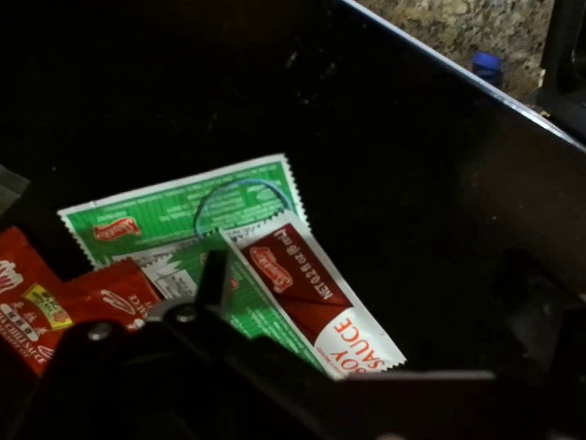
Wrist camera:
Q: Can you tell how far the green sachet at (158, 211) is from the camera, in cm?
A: approximately 19 cm
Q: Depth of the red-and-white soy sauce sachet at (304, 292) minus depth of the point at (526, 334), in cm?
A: approximately 7 cm
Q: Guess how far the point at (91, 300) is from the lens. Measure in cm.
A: approximately 22 cm
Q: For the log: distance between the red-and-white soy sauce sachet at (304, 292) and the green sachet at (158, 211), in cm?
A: approximately 7 cm
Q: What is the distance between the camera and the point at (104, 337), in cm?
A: approximately 10 cm
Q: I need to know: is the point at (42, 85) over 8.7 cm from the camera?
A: yep
